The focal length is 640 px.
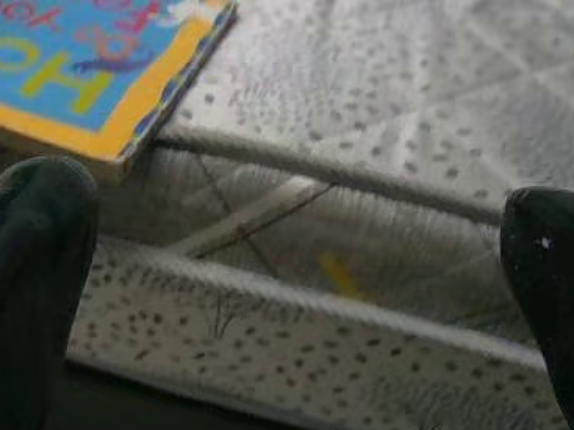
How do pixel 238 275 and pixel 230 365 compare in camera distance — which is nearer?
pixel 238 275

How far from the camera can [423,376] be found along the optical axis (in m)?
0.358

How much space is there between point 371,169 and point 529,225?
225mm

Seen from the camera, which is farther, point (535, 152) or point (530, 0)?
point (530, 0)

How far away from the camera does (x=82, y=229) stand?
3.52 inches

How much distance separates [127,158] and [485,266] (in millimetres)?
175

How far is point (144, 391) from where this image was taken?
43.9cm

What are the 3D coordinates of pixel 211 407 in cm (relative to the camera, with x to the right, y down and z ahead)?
(-5.1, 12.8, 43.7)

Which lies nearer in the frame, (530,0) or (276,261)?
(276,261)

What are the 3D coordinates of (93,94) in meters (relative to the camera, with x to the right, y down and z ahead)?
(-0.094, -0.058, 0.302)

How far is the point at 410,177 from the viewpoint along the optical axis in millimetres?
319

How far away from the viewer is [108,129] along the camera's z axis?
287 millimetres

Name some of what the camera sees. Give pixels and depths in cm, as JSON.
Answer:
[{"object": "book", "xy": [30, 53], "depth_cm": 31.3}]

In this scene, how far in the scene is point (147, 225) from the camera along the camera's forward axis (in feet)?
1.056

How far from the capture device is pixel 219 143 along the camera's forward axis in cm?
31.0

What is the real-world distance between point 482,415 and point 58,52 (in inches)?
12.01

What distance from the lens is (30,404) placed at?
0.076 m

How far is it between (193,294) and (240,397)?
0.371 ft
